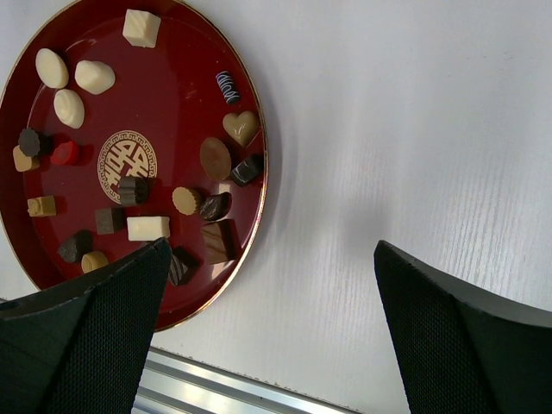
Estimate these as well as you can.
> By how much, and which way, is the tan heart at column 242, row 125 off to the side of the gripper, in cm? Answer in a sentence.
The side-to-side move that centers the gripper on the tan heart at column 242, row 125 is 2.5 cm left.
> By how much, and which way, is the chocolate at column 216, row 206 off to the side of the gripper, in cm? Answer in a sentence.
The side-to-side move that centers the gripper on the chocolate at column 216, row 206 is 4.8 cm left.
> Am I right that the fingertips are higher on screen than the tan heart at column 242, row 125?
No.
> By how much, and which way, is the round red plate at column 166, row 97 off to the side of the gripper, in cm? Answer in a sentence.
The side-to-side move that centers the gripper on the round red plate at column 166, row 97 is 9.7 cm left.
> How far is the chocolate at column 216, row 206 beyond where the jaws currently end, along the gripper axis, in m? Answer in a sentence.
The chocolate at column 216, row 206 lies ahead of the gripper tips, along the gripper axis, by 0.095 m.
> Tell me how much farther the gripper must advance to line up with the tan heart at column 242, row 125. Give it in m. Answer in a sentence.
The forward distance from the fingertips along the tool axis to the tan heart at column 242, row 125 is 0.137 m.
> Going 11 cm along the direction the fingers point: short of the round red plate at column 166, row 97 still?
yes
